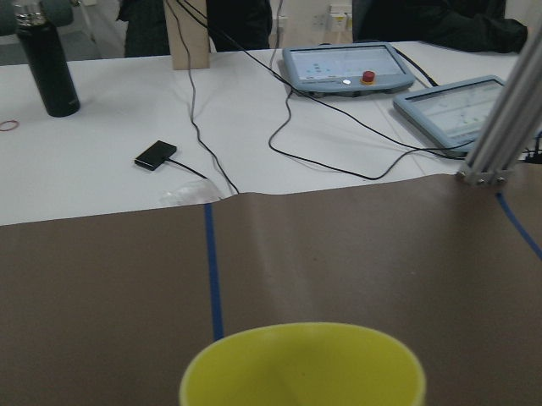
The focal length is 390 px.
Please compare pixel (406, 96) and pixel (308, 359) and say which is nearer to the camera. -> Pixel (308, 359).
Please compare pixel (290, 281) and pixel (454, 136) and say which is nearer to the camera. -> Pixel (290, 281).
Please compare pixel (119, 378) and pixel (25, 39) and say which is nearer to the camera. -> Pixel (119, 378).
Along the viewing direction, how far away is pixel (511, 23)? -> Approximately 101.6cm.
